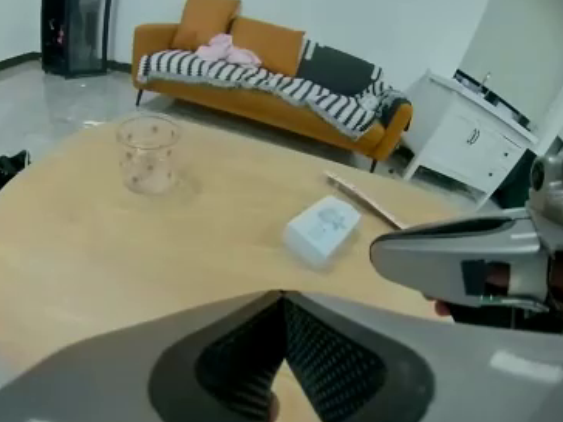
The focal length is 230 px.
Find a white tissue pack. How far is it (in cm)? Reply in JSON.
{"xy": [320, 228], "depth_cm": 31.3}
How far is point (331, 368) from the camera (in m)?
0.070
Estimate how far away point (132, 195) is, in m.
0.302
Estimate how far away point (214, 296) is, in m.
0.232
